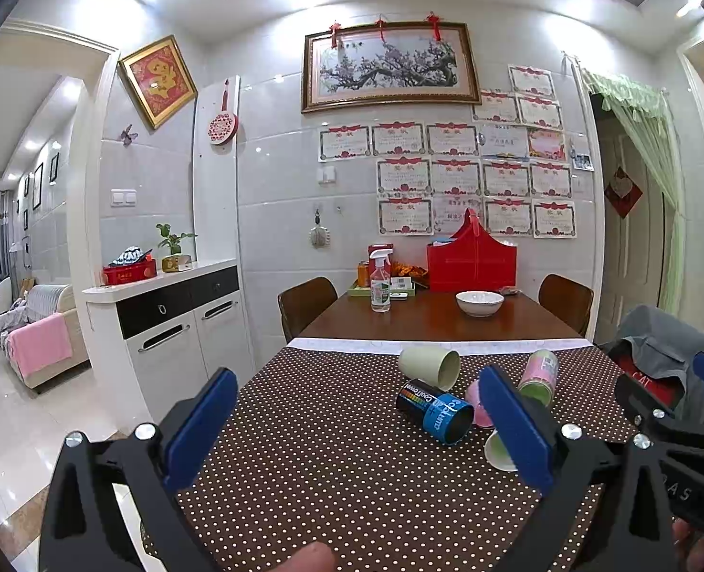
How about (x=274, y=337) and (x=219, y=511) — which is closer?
(x=219, y=511)

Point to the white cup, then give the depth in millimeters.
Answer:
[498, 451], 307 millimeters

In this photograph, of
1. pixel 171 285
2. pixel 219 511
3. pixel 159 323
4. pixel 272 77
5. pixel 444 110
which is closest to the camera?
pixel 219 511

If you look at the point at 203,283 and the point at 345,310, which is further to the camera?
the point at 203,283

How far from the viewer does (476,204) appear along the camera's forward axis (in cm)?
135.5

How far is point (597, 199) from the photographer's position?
1172 millimetres

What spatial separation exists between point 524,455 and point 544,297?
1.397 metres

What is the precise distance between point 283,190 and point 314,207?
0.216 m

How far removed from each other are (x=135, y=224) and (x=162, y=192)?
0.283 m

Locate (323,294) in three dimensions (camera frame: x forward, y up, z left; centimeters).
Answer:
(128.0, -3.6, 12.3)

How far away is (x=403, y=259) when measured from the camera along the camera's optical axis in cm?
149.4

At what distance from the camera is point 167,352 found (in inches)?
42.96

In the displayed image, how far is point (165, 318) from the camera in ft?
3.599

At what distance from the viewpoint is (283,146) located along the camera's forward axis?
1.503 m

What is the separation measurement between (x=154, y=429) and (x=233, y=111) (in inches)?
75.97

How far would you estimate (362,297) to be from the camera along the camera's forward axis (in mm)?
1267

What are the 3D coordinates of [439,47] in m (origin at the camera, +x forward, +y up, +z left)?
(1.177, 1.330, -0.482)

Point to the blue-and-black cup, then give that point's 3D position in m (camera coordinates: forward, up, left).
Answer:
[436, 410], at (0.366, -0.171, -0.115)

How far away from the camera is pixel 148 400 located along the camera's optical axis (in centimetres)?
93.8
